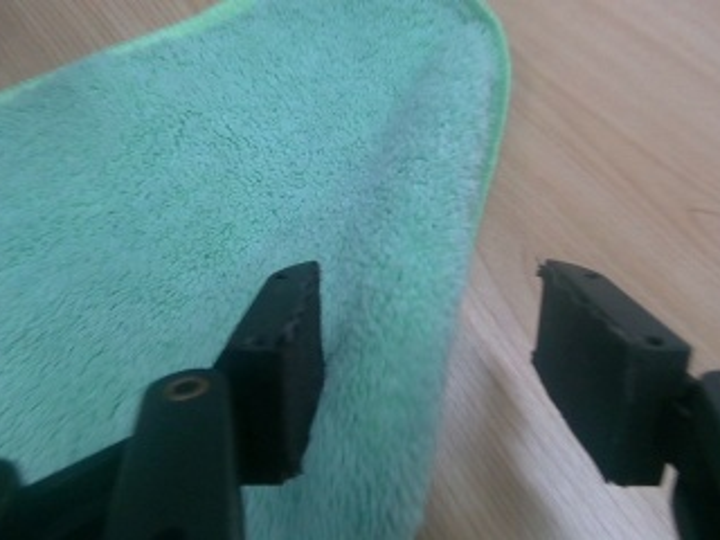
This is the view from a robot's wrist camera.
Which is the more faraway one, pixel (381, 187) or pixel (316, 502)?
(A) pixel (381, 187) (B) pixel (316, 502)
(A)
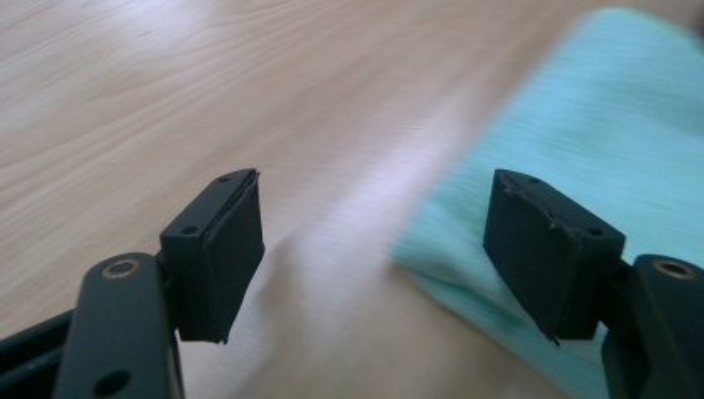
Which is the more faraway one, pixel (646, 192) or pixel (30, 351)?
(A) pixel (30, 351) (B) pixel (646, 192)
(B)
